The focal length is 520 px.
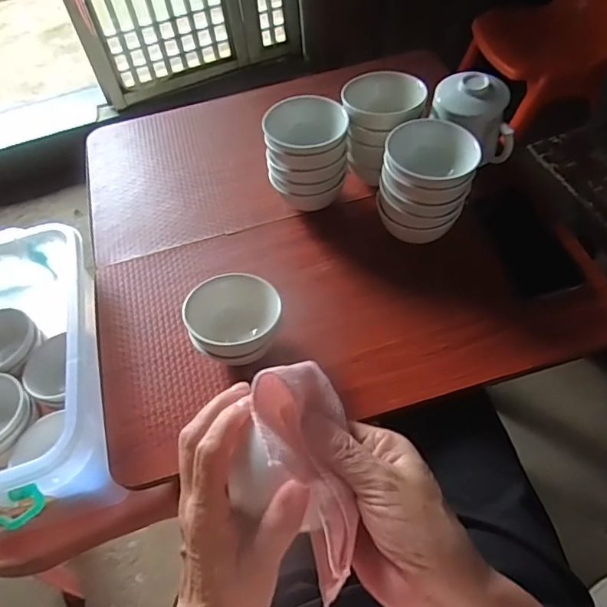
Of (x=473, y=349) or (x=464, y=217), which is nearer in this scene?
(x=473, y=349)

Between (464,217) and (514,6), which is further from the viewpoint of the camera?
(514,6)

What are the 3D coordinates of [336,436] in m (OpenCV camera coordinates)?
(0.018, 0.075, 0.294)

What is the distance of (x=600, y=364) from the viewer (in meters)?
1.040

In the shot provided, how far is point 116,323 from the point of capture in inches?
23.85

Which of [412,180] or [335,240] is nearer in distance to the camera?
[412,180]

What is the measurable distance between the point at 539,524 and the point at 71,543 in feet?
1.745

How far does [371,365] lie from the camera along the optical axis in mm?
567

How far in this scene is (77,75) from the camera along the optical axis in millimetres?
1830

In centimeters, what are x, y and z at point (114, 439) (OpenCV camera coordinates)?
(-19.3, 13.9, 53.1)

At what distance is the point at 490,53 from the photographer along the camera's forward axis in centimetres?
127.4

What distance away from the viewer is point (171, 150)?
2.563 ft

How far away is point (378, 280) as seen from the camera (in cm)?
62.3

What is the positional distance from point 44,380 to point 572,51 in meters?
1.264

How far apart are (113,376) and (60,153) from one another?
3.998 ft

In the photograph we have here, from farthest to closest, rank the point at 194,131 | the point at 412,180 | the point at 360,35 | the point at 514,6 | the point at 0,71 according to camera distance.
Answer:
the point at 0,71 > the point at 360,35 > the point at 514,6 > the point at 194,131 > the point at 412,180

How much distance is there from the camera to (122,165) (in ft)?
2.517

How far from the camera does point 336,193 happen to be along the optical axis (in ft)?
2.171

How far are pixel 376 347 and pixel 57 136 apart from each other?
1.349 meters

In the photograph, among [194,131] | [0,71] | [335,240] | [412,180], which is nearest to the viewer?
[412,180]

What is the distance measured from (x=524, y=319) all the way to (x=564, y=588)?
10.45 inches

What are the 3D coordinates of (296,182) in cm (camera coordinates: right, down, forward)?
(-0.8, -14.3, 61.7)

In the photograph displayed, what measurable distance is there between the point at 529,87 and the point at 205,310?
3.484 feet
